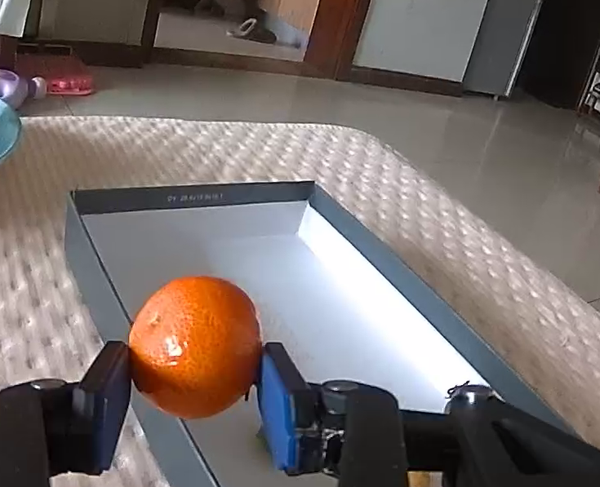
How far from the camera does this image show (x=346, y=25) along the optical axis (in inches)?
103.36

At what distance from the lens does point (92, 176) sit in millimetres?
427

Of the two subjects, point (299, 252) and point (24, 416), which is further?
point (299, 252)

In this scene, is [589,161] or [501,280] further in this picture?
[589,161]

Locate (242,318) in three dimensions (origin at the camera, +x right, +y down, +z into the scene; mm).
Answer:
(-14, 18, 147)

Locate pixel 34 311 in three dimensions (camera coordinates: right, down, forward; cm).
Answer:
(-13.6, 3.6, 29.3)

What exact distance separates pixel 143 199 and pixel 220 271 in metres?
0.06

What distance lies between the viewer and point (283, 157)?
553 mm

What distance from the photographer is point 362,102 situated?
2.64 meters

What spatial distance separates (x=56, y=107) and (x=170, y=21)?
56.00 inches

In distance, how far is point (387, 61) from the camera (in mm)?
2854

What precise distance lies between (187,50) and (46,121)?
7.057 feet

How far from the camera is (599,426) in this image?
341mm

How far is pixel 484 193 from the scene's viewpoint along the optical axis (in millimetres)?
2151

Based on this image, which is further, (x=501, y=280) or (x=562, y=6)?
(x=562, y=6)

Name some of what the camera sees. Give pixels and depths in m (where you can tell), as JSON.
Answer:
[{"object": "tray", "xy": [108, 275]}, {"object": "orange", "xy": [195, 346], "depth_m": 0.138}]

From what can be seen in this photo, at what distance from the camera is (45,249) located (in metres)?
0.34

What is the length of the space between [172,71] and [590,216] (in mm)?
1785
